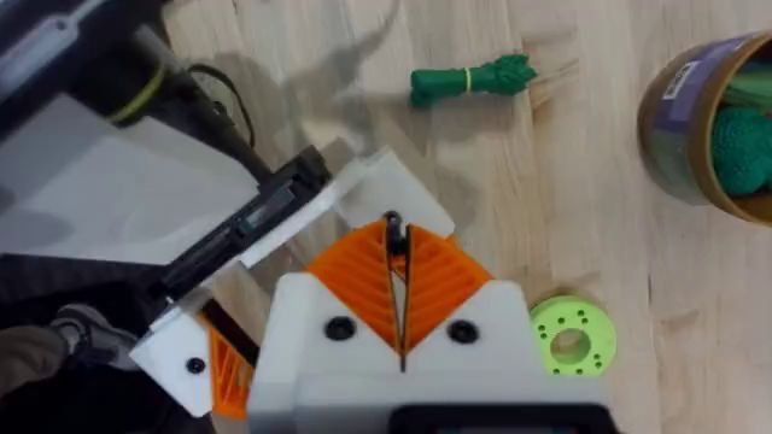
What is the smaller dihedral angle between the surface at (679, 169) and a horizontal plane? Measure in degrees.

83 deg

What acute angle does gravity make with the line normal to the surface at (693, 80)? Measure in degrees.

85 deg

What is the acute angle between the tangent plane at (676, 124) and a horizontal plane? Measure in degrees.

86 deg

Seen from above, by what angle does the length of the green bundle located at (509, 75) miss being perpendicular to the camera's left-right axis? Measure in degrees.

80 deg

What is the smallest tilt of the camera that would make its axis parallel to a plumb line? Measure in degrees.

14 deg

